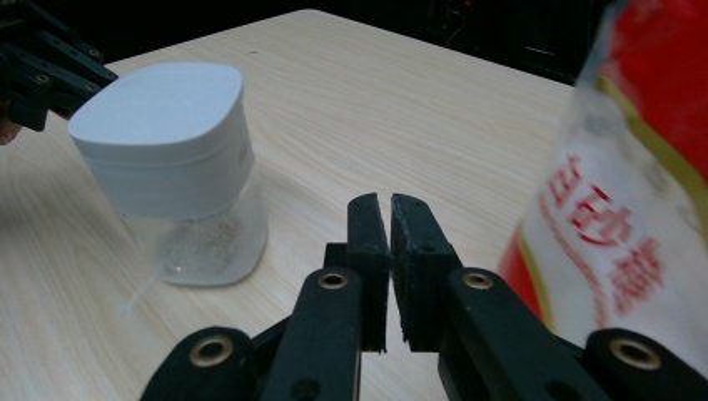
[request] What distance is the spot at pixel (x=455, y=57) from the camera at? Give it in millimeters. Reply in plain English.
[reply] Roughly 532 millimetres from the viewpoint.
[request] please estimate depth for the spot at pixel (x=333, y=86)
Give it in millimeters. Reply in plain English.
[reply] 453 millimetres, roughly.
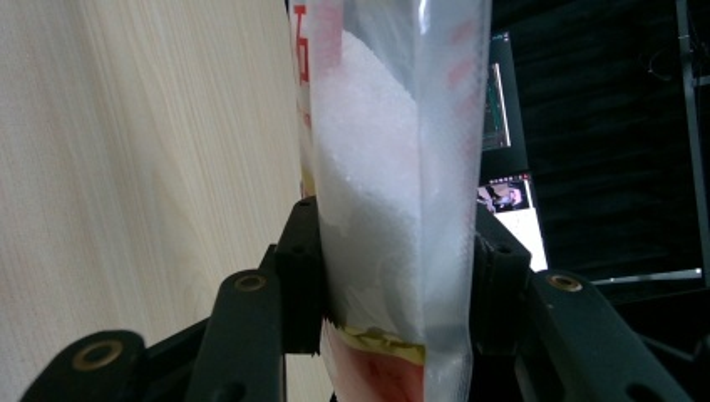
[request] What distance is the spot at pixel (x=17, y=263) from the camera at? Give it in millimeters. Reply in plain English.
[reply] Roughly 150 millimetres from the viewpoint.
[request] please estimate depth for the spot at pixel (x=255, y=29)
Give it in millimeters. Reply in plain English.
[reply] 431 millimetres, roughly.
